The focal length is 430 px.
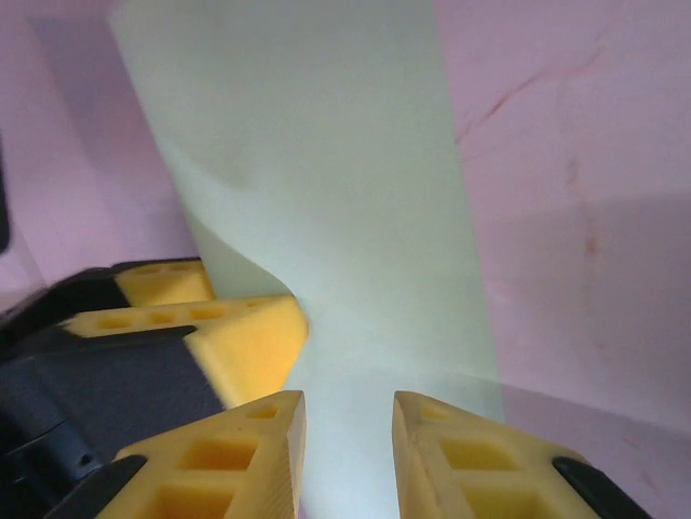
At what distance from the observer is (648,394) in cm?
8.9

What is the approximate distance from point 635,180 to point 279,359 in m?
0.097

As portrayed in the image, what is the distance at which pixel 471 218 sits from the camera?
0.332 feet

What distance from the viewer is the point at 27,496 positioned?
0.104 m

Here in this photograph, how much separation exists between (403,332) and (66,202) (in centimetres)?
33.1

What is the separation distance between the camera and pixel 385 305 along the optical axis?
0.131m

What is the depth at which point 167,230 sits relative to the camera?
0.224 m

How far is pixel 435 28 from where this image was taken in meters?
0.090

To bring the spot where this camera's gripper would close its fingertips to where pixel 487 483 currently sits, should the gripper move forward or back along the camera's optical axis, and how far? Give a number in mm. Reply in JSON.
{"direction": "back", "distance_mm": 35}

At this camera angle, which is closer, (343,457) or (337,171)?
(337,171)

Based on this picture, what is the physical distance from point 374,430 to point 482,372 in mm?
62

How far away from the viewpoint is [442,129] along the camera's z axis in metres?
0.097

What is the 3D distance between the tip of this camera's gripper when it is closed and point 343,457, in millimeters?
108

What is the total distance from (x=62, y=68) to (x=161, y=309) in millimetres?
205

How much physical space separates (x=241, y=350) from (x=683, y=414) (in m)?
0.099

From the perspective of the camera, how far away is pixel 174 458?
0.064 metres

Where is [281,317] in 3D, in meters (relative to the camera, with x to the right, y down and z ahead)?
(-0.019, 0.017, 0.128)

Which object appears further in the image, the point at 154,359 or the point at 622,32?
the point at 154,359

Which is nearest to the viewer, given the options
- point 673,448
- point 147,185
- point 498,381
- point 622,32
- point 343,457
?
point 622,32

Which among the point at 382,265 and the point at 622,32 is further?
the point at 382,265

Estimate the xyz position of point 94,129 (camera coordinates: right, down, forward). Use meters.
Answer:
(-0.142, -0.074, 0.240)

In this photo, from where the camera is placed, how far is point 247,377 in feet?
0.362

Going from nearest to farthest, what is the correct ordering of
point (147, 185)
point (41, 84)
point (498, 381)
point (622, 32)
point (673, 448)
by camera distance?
1. point (622, 32)
2. point (673, 448)
3. point (498, 381)
4. point (147, 185)
5. point (41, 84)

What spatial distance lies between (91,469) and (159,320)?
41 mm

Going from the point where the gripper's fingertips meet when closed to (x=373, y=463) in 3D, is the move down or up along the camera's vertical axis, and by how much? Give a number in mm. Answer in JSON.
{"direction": "down", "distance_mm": 50}

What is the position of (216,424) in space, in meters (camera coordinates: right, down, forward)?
(-0.022, 0.029, 0.074)

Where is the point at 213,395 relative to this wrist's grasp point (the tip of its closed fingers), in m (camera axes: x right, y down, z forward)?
(-0.033, 0.000, 0.010)
